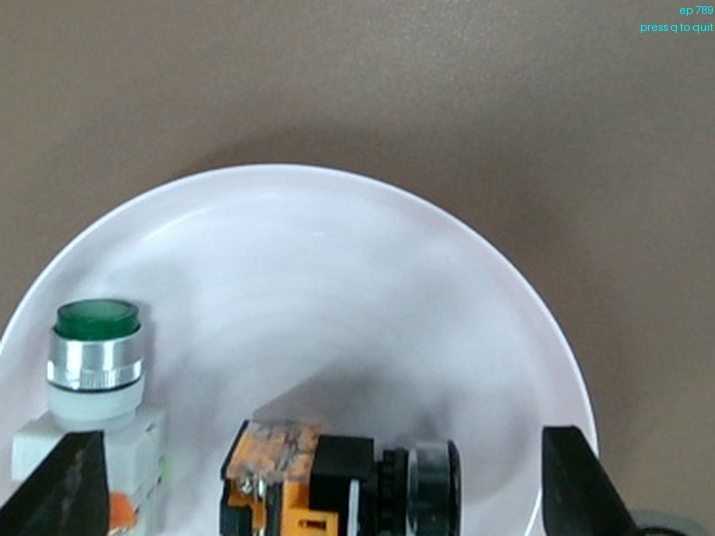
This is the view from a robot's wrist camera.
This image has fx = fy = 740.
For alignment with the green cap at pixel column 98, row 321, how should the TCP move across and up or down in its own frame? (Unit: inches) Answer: left 2.7 inches, up 0.4 inches
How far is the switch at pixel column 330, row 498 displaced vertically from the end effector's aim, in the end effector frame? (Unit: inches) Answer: down 1.3 inches
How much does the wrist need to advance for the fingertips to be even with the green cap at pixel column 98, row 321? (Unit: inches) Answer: approximately 2.0 inches
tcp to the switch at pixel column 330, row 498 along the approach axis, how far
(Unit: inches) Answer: approximately 1.3 inches
